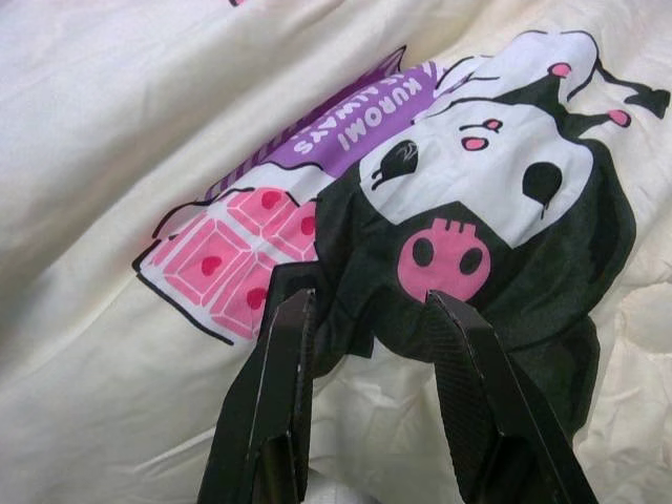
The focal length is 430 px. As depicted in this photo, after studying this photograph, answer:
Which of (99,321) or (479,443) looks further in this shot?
(99,321)

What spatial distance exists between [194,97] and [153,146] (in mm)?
34

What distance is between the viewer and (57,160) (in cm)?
20.0

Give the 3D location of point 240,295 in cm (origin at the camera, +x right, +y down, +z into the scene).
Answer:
(-4.0, 2.0, 19.0)

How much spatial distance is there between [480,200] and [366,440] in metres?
0.128

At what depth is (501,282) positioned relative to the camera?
189mm

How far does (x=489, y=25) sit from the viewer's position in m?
0.266

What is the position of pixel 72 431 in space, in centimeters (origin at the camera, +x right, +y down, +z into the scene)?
(-11.7, 8.1, 19.7)

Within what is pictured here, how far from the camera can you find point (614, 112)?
20.9 centimetres

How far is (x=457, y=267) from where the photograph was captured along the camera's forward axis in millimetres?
187

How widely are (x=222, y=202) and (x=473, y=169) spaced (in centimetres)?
11.1

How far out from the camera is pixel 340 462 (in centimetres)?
22.4

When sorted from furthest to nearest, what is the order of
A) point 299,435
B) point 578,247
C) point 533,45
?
point 533,45
point 578,247
point 299,435

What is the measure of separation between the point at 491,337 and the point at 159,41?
0.225m

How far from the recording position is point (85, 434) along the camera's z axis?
198 millimetres

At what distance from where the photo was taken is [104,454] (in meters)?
0.200

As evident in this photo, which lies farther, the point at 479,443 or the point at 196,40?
the point at 196,40

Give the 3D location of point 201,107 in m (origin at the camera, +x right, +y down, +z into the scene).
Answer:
(-0.066, -0.070, 0.215)

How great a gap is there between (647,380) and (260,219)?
0.189 meters

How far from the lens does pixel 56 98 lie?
211mm

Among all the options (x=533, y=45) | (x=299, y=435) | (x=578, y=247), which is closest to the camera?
(x=299, y=435)

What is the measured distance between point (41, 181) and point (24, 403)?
3.91 inches
